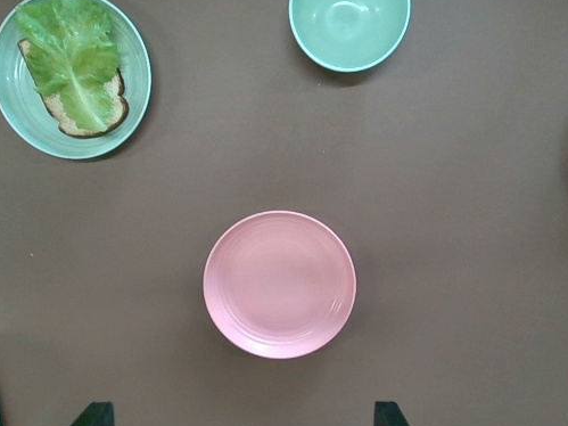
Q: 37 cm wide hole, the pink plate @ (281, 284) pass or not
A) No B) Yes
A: B
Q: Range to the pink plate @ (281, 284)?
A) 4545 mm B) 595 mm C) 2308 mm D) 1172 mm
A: B
